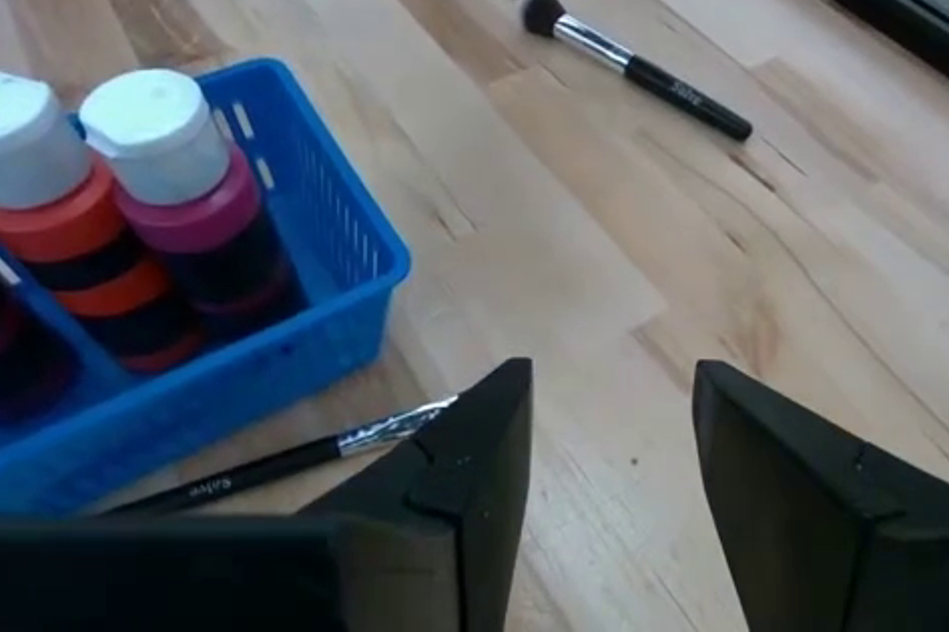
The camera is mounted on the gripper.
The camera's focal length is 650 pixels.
Measuring sideways from the basket @ (133, 422), which edge of the frame, left or right, could a ruler reach only in the longest distance?
right

If I flick the white cap @ (145, 111) sideways toward whichever left-or-right border of the image is closest, does it go right or left?
left

